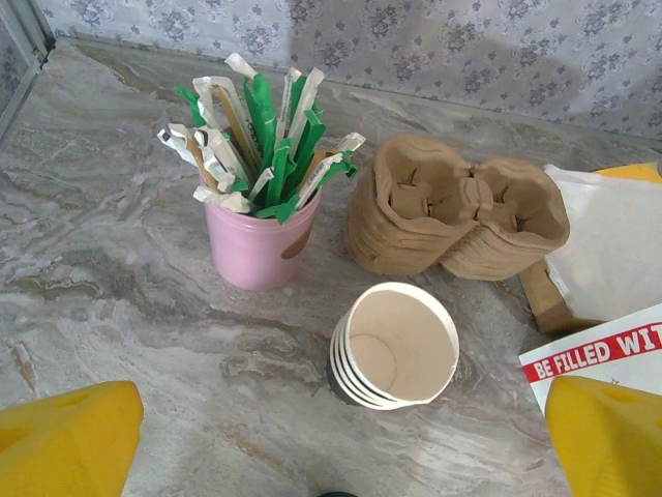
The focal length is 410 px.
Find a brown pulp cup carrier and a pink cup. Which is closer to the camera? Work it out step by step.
Brown pulp cup carrier: at (426, 207), depth ≈ 42.4 cm
Pink cup: at (256, 253), depth ≈ 37.6 cm
Compare the depths: 37.6 < 42.4
Closer to the camera: pink cup
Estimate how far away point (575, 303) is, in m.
0.458
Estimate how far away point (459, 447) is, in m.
0.422
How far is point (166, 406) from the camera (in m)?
0.389
